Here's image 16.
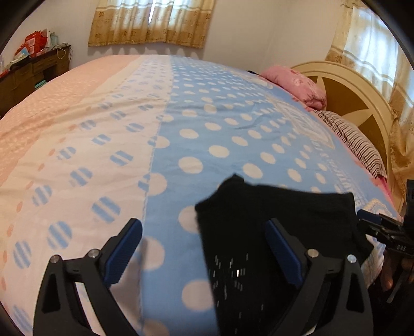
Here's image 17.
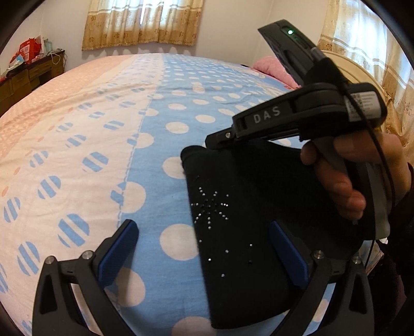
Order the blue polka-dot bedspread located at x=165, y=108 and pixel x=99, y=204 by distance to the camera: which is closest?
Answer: pixel x=99, y=204
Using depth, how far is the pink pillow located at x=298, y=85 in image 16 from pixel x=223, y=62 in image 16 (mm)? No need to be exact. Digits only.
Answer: 1345
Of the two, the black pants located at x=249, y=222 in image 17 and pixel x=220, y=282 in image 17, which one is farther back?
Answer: black pants located at x=249, y=222 in image 17
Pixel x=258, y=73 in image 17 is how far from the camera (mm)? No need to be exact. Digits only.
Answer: 903
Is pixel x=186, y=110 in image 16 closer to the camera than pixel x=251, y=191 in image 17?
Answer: No.
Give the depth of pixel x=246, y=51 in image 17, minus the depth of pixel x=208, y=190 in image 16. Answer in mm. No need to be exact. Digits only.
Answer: 1525
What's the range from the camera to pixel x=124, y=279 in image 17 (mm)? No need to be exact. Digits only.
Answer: 80
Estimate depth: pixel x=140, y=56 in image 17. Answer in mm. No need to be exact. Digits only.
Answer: 781
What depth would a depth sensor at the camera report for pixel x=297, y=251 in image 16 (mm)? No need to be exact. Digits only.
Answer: 72
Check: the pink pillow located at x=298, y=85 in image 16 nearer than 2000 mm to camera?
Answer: Yes.
